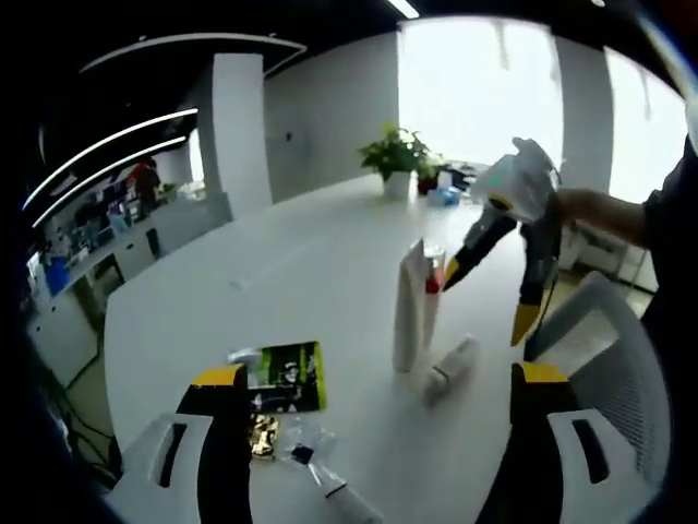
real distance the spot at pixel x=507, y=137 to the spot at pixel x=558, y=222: 2.29 m
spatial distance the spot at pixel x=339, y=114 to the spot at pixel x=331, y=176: 0.82 m
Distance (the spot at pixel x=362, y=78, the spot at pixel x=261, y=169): 1.63 m
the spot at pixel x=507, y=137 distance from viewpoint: 1.72 m
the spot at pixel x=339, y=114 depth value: 2.28 m
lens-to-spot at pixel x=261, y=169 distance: 2.40 m
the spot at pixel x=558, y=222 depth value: 0.18 m
